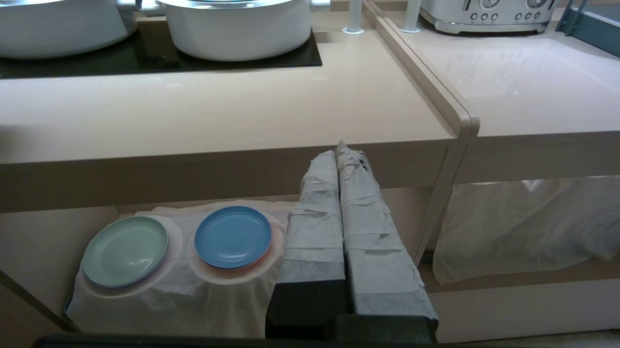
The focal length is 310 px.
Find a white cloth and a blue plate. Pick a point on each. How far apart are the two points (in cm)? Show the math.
White cloth: at (530, 225), depth: about 76.6 cm
Blue plate: at (233, 232), depth: about 81.4 cm
Gap in the image plane: about 75.2 cm
Depth gap = 81.4 - 76.6 = 4.8 cm
Straight-line distance = sqrt(gap in the image plane^2 + depth gap^2) = sqrt(75.2^2 + 4.8^2) = 75.4 cm
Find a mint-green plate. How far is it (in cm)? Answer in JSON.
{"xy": [126, 250], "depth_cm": 77.4}
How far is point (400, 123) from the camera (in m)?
0.462
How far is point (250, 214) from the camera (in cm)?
84.6
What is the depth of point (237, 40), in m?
0.590
